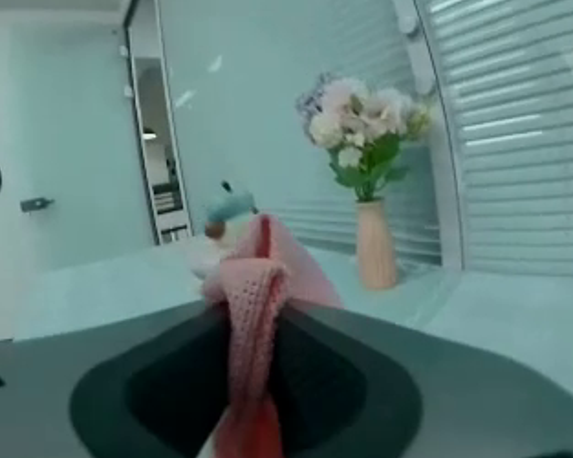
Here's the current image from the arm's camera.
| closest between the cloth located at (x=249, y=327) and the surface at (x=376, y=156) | The cloth located at (x=249, y=327). |
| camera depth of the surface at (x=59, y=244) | 1.61 m. |
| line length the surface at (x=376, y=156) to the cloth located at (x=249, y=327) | 0.29 m. |
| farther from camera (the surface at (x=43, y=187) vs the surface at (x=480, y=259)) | The surface at (x=43, y=187). |
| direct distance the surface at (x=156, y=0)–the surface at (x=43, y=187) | 1.46 m. |
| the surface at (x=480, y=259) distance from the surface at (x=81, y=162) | 2.17 m. |
